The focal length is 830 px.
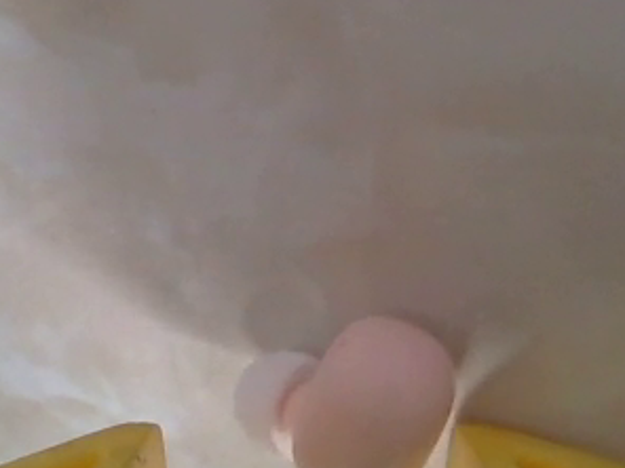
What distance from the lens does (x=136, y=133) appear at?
100mm

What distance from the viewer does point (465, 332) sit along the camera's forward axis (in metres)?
0.09

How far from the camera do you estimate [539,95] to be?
7.4 cm

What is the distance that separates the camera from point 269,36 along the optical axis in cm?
8.5

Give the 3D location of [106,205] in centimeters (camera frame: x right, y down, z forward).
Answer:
(-2.7, -0.4, 10.7)

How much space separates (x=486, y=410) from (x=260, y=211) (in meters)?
0.03

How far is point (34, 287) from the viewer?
0.12 m

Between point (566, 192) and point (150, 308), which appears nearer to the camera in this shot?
point (566, 192)

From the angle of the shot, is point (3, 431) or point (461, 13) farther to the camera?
point (3, 431)

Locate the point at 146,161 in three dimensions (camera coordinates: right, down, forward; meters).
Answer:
(-0.020, -0.009, 0.101)

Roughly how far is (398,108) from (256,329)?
0.04 meters

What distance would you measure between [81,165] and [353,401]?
47 mm

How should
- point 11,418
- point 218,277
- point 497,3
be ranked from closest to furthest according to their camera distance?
point 497,3, point 218,277, point 11,418

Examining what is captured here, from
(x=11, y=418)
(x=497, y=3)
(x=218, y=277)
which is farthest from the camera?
(x=11, y=418)

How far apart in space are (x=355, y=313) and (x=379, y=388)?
0.034 feet

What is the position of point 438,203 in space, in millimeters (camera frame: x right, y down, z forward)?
(13, -3, 84)

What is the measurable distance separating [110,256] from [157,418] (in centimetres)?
2.5

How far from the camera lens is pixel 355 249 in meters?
0.09

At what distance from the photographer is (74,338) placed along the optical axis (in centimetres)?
12.2

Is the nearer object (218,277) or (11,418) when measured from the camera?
(218,277)

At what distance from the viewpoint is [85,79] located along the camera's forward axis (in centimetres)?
10.0

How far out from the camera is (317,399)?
9.2cm
